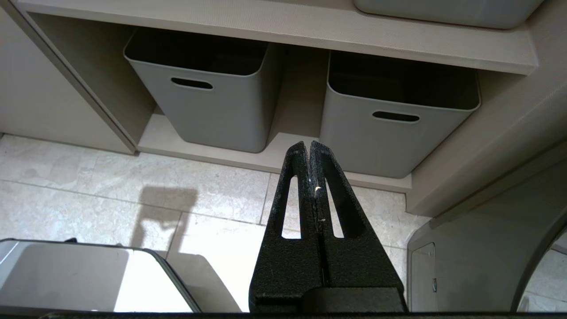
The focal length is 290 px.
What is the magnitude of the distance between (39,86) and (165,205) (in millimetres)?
360

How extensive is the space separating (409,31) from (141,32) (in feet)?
1.594

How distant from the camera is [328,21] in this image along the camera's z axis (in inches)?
15.89

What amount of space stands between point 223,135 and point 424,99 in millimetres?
478

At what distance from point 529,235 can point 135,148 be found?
2.721 ft

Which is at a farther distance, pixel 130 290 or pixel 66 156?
pixel 66 156

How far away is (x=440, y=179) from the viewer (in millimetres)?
584

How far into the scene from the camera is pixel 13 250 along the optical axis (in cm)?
43.5

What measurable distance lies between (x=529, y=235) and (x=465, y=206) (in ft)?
0.563

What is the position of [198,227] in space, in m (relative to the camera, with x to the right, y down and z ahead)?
(-0.219, 0.168, 0.714)

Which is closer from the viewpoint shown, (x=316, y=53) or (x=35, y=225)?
(x=35, y=225)

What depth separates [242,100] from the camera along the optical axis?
1.839 feet

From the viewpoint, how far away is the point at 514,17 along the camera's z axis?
1.230 ft

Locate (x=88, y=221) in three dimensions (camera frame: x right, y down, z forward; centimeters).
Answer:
(-49.7, 15.6, 71.6)

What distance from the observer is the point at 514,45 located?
1.273 feet

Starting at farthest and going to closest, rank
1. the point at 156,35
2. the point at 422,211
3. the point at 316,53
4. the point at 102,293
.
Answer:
the point at 316,53, the point at 422,211, the point at 156,35, the point at 102,293

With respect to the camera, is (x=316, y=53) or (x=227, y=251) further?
(x=316, y=53)

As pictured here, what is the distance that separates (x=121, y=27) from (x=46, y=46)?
183 mm

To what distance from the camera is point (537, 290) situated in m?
0.326

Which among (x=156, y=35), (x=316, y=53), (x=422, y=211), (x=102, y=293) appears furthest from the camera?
(x=316, y=53)

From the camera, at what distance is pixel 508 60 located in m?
0.378

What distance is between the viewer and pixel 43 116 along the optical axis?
0.679 metres

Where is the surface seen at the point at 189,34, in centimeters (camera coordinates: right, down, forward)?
(-24.0, -30.7, 71.2)
